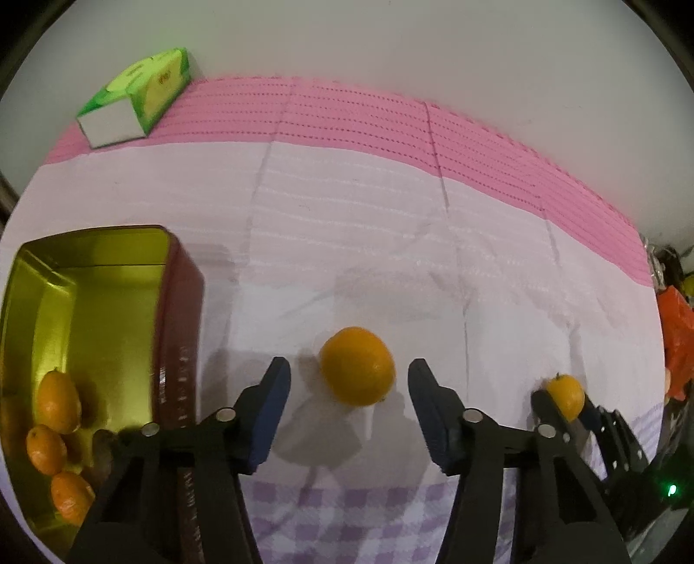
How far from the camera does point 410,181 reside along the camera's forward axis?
0.206m

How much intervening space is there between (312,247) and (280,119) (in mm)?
150

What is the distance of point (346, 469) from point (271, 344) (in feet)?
0.271

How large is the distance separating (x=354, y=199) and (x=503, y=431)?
0.564 feet

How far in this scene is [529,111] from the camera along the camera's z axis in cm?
23.2

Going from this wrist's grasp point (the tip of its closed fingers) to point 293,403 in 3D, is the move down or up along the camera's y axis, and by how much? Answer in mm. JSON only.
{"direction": "down", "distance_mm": 25}

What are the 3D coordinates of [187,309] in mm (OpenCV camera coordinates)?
(-83, 8, 120)

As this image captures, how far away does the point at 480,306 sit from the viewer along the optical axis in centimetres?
17.7

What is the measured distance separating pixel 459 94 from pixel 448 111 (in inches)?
1.15

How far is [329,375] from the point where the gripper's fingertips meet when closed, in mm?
12

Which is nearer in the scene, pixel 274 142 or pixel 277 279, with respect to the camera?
pixel 277 279

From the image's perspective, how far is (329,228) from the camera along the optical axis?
0.175 meters

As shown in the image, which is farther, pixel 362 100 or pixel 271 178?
pixel 362 100

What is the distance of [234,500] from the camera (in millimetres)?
44

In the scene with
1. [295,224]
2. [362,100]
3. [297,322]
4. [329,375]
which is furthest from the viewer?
[362,100]

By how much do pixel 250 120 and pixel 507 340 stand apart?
0.295m

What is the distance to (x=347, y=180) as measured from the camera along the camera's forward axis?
0.635ft

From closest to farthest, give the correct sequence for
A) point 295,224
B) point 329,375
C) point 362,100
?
point 329,375 < point 295,224 < point 362,100

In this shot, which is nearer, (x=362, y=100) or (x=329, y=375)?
(x=329, y=375)

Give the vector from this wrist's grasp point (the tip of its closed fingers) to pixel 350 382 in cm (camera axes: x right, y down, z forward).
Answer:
(0.1, 0.6, -1.3)

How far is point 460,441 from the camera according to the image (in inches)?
2.60

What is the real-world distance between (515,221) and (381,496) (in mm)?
259

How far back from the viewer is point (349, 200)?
0.613ft

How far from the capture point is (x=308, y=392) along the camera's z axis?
0.137 m

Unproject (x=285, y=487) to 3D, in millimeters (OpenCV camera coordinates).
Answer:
(-34, 106, 115)

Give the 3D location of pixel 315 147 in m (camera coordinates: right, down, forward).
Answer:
(-0.028, -0.125, 0.202)

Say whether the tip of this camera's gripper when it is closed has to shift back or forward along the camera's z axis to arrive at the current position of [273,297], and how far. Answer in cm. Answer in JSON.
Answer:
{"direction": "forward", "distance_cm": 2.2}
